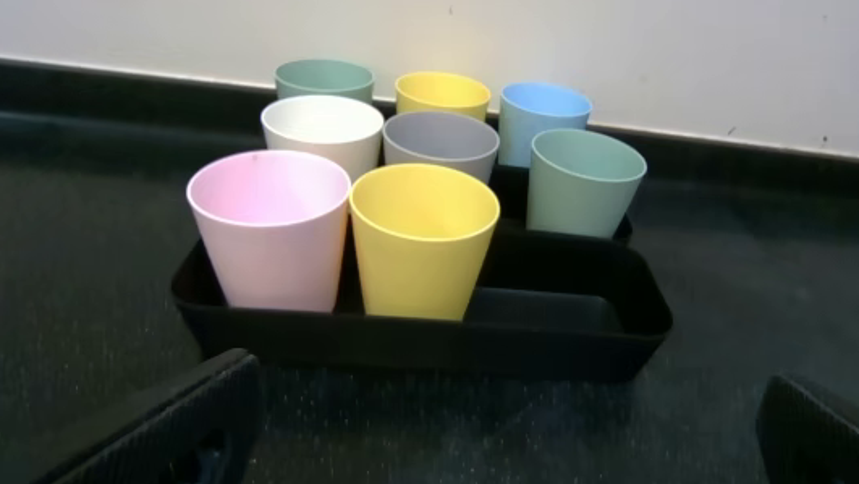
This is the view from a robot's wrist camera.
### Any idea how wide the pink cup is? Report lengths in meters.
0.065 m

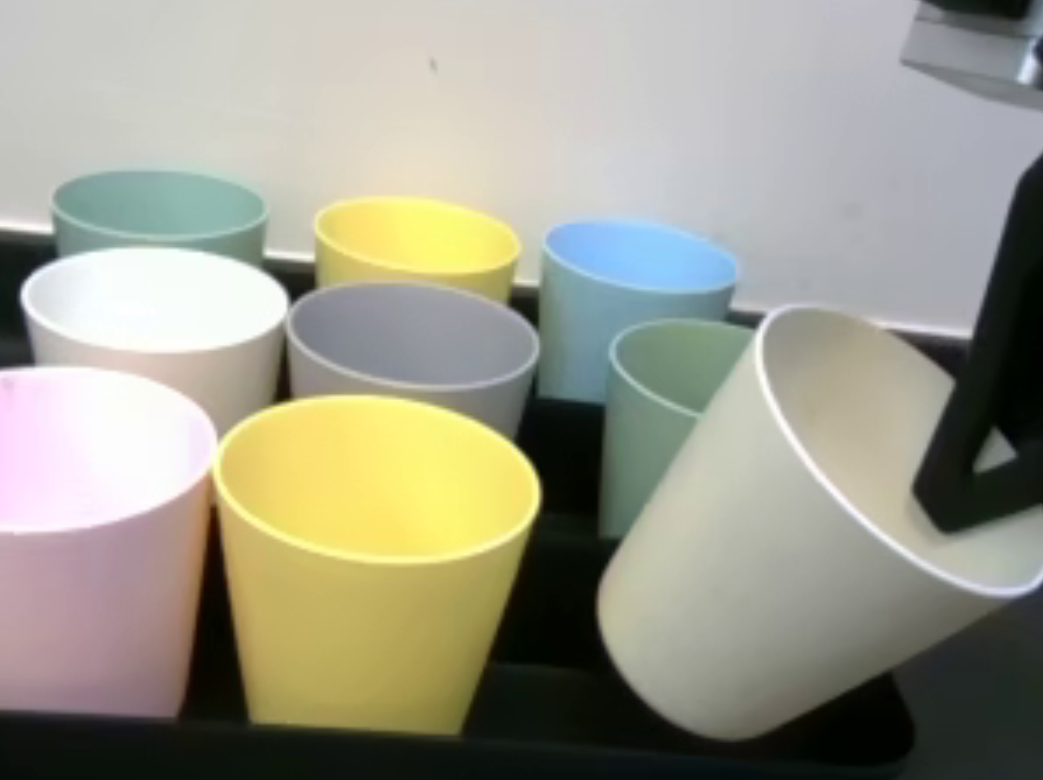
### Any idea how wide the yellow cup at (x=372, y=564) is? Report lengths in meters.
0.063 m

